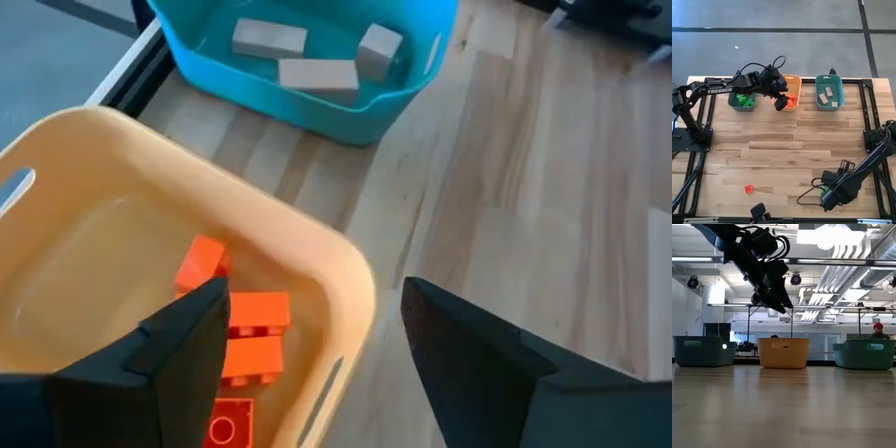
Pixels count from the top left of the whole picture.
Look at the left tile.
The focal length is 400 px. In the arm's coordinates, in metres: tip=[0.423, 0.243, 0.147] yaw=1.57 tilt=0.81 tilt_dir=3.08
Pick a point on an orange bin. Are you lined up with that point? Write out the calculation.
Orange bin: pixel (72, 237)
Going straight down, the gripper lands at: (288, 371)
Gap right in the image ~ -0.143 m
Gap up in the image ~ 0.082 m
Image right, in the arm's axes = (cos(yaw), sin(yaw)) = (cos(1.57), sin(1.57)) = (0.001, 1.000)
Image up, in the arm's axes = (-sin(yaw), cos(yaw)) = (-1.000, 0.001)
Move = gap right * image right + gap up * image up = -0.143 * (0.001, 1.000) + 0.082 * (-1.000, 0.001) = (-0.082, -0.143) m
New position = tip + move = (0.423, 0.243) + (-0.082, -0.143) = (0.341, 0.100) m
Distance to move = sqrt((-0.082)**2 + (-0.143)**2) = 0.165 m
Lined up (within 0.02 m)? 0.165 >= 0.02, so no
